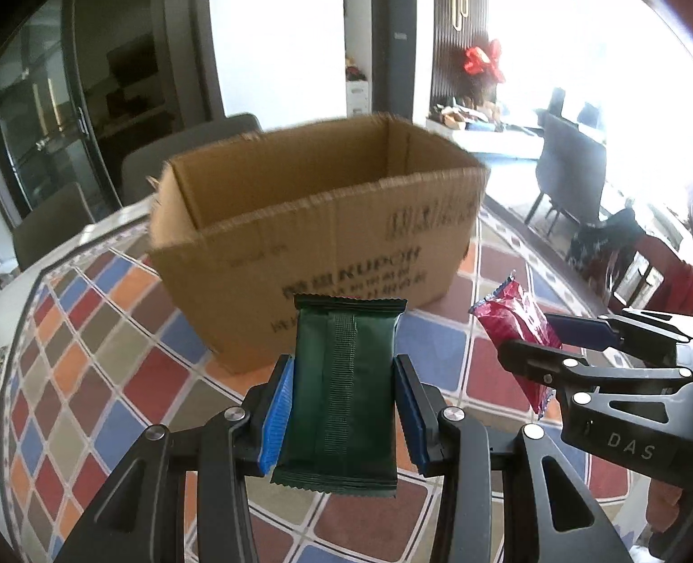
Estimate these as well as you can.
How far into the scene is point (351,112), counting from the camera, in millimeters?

3065

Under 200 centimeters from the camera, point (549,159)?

yes

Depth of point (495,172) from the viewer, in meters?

2.205

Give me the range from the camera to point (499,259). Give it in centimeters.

32.2

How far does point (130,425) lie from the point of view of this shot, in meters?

0.178

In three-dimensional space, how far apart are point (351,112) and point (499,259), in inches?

136.6

